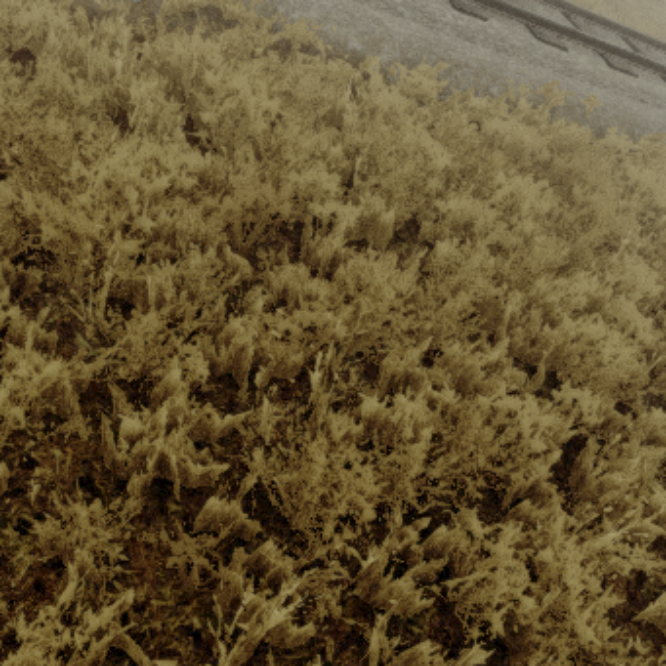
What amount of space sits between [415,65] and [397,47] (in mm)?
279

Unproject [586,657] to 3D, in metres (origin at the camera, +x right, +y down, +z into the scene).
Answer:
(1.34, 1.67, 3.29)

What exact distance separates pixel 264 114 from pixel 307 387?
99.8 inches

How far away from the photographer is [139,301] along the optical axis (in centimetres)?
393

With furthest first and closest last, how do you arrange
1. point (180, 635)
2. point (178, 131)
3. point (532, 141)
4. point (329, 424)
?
point (532, 141)
point (178, 131)
point (329, 424)
point (180, 635)

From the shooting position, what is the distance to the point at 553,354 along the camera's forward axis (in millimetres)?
4595

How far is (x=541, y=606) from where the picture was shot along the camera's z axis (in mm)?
3189

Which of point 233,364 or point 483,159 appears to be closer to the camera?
point 233,364

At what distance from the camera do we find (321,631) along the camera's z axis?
308 cm

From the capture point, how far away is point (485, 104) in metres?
6.70

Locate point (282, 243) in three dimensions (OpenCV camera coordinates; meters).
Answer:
(-0.35, -0.70, 4.77)

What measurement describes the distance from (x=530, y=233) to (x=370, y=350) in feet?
7.22

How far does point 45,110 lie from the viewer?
4.63 m

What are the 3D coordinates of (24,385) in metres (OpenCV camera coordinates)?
(-1.38, 0.21, 3.17)

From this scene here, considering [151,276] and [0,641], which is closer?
[0,641]

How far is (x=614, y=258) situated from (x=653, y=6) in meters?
14.8

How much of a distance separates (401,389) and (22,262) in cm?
223

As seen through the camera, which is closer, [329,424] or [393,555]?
[393,555]

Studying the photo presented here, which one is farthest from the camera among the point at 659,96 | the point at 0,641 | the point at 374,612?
the point at 659,96

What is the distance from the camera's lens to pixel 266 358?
382 centimetres

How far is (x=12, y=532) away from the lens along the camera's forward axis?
3.01 meters

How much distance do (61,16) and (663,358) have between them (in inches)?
227

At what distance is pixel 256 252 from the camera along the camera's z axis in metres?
4.56
